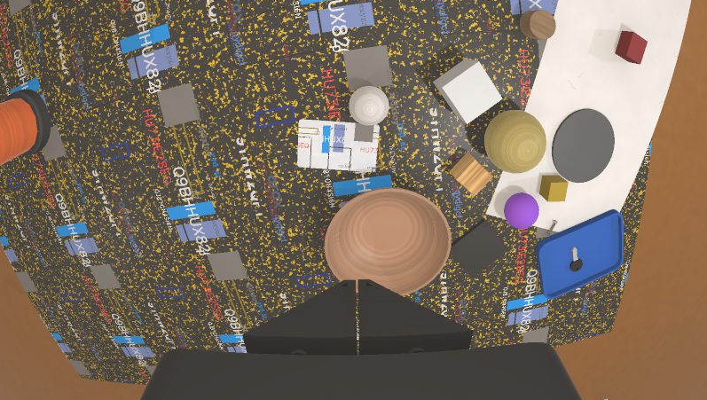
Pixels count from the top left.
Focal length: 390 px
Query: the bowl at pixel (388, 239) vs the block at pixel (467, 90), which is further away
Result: The bowl, by depth.
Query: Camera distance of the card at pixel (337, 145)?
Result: That's 412 millimetres.
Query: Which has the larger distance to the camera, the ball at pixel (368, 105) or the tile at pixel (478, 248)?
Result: The tile is the farther one.
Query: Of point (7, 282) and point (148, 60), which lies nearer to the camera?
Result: Point (148, 60) is closer.
